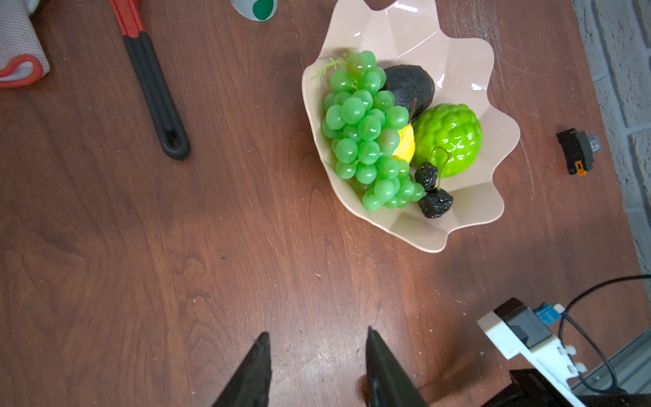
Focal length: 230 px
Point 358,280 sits 10.4 inches from the camera.
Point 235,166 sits 9.3 inches from the camera.
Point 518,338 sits 8.4 inches from the camera.
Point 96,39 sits 8.4 inches from the camera.
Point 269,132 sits 9.9 inches from the camera.
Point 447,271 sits 11.9 inches from the camera.
